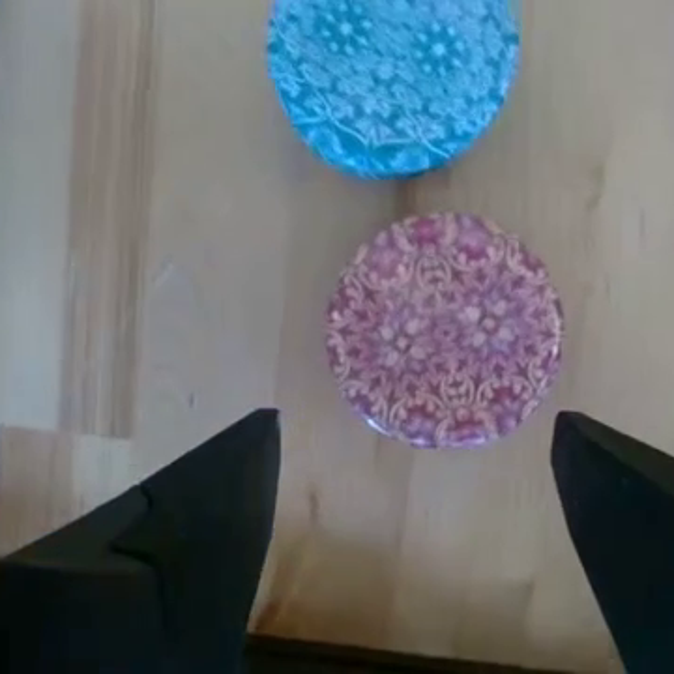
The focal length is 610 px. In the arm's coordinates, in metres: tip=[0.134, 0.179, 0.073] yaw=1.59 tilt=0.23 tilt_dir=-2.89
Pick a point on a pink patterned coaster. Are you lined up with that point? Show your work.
Pink patterned coaster: pixel (446, 328)
Where the gripper would land: (419, 386)
Error right in the image ≈ 0.007 m
Error up in the image ≈ 0.014 m
Image right, in the arm's axes = (cos(yaw), sin(yaw)) = (cos(1.59), sin(1.59)) = (-0.019, 1.000)
Image up, in the arm's axes = (-sin(yaw), cos(yaw)) = (-1.000, -0.019)
Move = error right × image right + error up × image up = 0.007 × (-0.019, 1.000) + 0.014 × (-1.000, -0.019) = (-0.014, 0.007) m
Goal = tip + move = (0.134, 0.179) + (-0.014, 0.007) = (0.120, 0.186) m
Length of the move = √((-0.014)² + 0.007²) = 0.016 m
Lined up (within 0.02 m)? 0.016 < 0.02, so yes
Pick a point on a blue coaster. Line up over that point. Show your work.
Blue coaster: pixel (392, 75)
Where the gripper would land: (419, 386)
Error right in the image ≈ -0.008 m
Error up in the image ≈ 0.074 m
Image right, in the arm's axes = (cos(yaw), sin(yaw)) = (cos(1.59), sin(1.59)) = (-0.019, 1.000)
Image up, in the arm's axes = (-sin(yaw), cos(yaw)) = (-1.000, -0.019)
Move = error right × image right + error up × image up = -0.008 × (-0.019, 1.000) + 0.074 × (-1.000, -0.019) = (-0.074, -0.009) m
Goal = tip + move = (0.134, 0.179) + (-0.074, -0.009) = (0.060, 0.170) m
Length of the move = √((-0.074)² + (-0.009)²) = 0.075 m
Already lined up (within 0.02 m)? 0.075 ≥ 0.02, so no
